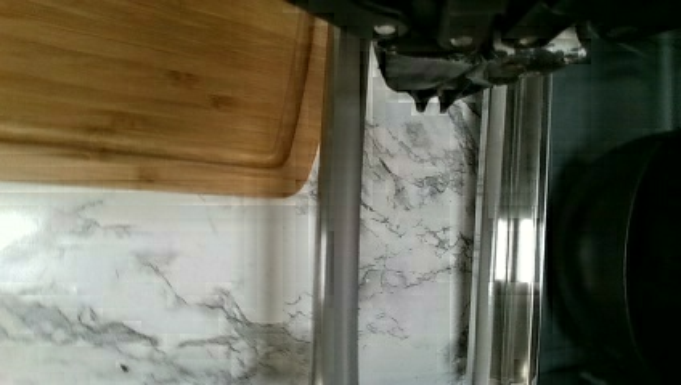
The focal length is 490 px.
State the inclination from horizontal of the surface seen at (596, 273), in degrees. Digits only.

73

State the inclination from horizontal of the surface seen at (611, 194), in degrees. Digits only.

67

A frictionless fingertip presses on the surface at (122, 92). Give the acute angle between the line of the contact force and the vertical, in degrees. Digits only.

1

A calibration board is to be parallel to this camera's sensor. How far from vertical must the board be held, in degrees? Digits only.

57

